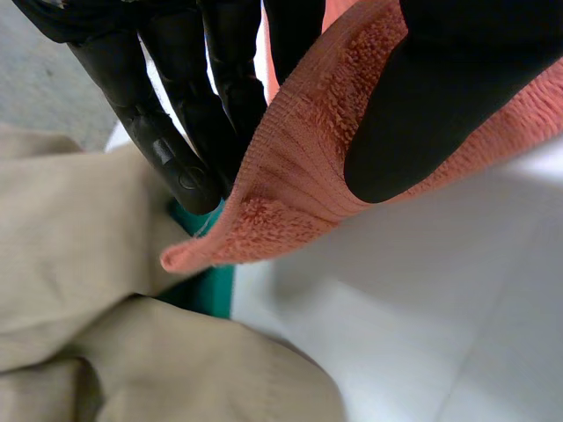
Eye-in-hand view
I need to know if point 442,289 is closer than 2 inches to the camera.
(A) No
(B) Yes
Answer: A
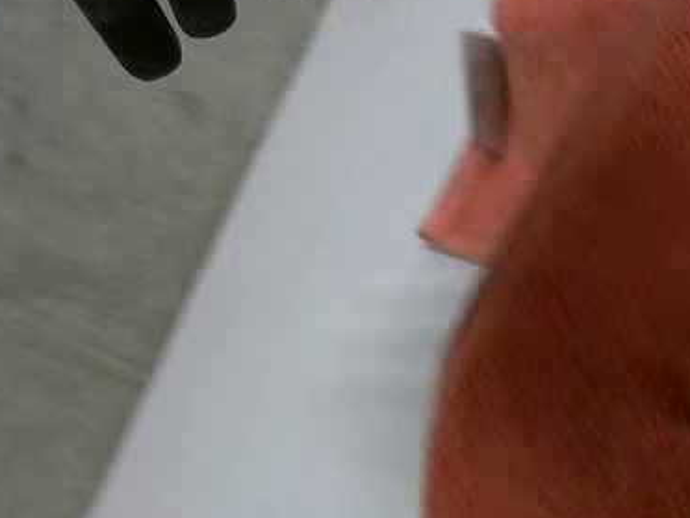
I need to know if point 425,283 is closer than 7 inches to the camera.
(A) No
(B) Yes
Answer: A
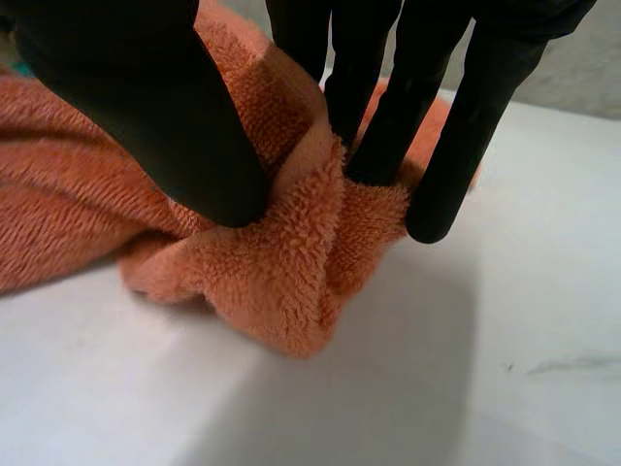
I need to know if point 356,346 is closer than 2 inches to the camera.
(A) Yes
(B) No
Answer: B
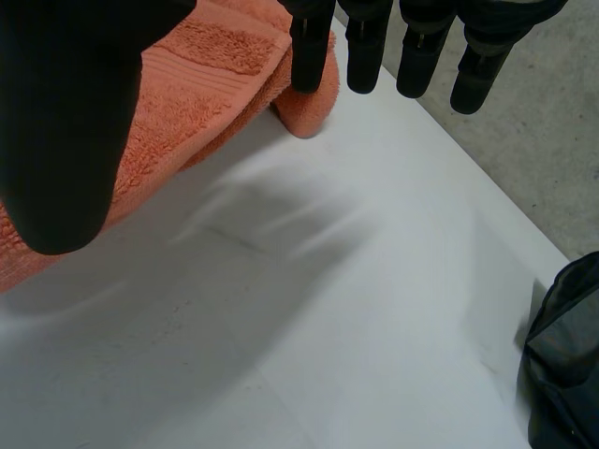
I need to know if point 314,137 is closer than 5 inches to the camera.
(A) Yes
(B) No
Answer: B
